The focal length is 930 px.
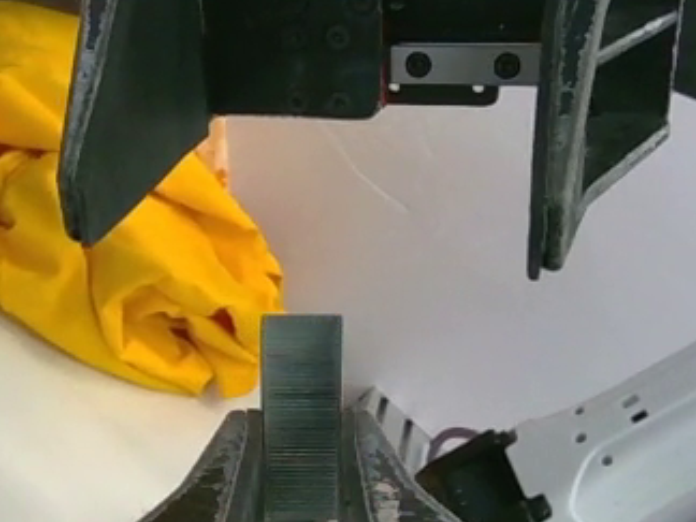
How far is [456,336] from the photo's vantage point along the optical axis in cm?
79.2

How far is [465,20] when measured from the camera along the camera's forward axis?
0.698ft

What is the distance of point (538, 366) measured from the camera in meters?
0.789

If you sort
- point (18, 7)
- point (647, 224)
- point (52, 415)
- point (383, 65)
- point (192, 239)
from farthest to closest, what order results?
point (647, 224) > point (18, 7) > point (192, 239) > point (52, 415) > point (383, 65)

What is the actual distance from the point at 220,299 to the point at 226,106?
334 mm

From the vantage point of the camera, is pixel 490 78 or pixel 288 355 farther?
pixel 490 78

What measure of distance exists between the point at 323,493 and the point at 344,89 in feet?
0.330

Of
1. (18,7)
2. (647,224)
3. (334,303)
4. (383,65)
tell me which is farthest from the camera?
(334,303)

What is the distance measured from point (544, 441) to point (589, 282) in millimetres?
323

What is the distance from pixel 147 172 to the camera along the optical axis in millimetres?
174

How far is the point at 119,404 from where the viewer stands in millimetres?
537

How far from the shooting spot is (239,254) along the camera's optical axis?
61.0cm

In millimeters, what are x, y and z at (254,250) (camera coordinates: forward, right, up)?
(621, -63, 6)

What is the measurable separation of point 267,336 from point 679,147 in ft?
2.100

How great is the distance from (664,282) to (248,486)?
0.696 metres

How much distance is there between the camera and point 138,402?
1.809 feet

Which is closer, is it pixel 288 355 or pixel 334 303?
pixel 288 355

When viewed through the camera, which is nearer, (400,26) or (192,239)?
(400,26)

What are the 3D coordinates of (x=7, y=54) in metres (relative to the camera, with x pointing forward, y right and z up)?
(0.617, -0.227, 0.137)

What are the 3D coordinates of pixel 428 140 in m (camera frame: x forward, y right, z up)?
(0.747, 0.063, 0.094)

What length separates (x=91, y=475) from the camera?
0.476m

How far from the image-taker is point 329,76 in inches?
8.37

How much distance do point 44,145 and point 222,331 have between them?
0.512 feet
